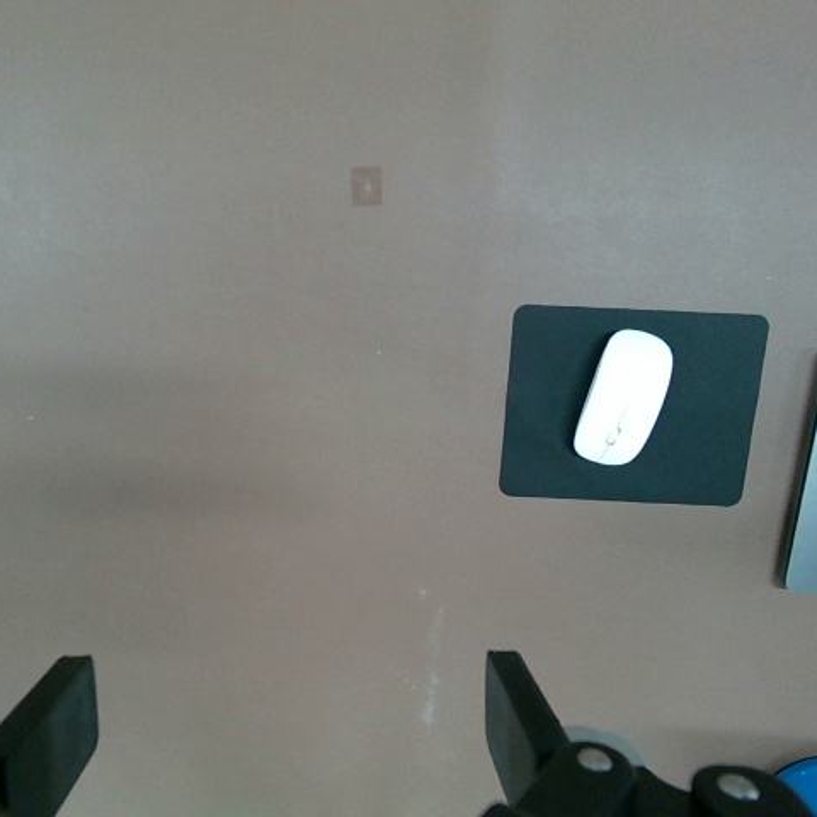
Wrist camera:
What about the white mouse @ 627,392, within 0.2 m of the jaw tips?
no
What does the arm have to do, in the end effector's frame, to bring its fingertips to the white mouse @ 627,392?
right: 0.242 m, then up: 0.049 m, then forward: 0.365 m
